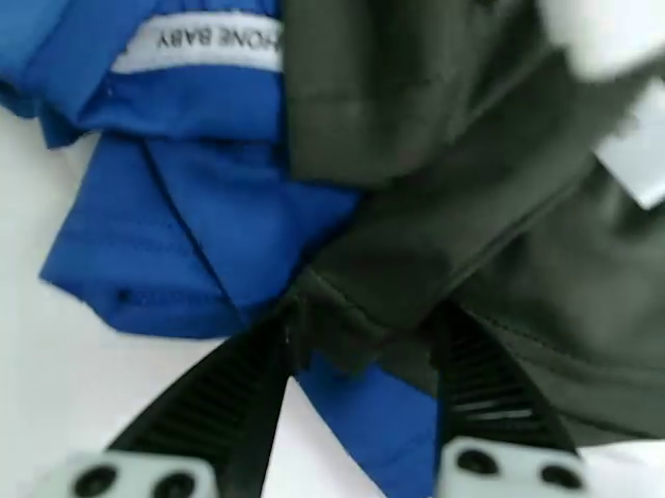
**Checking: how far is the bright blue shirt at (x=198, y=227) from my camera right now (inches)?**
Estimated at 4.6in.

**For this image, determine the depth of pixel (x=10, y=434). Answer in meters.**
It's roughly 0.205m from the lens.

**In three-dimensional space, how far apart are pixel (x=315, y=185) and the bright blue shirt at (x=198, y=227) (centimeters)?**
It's about 3.1cm.

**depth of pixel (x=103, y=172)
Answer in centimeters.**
Maybe 12.1cm.

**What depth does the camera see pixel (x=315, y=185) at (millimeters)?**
About 119mm.

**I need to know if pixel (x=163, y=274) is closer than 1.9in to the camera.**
no

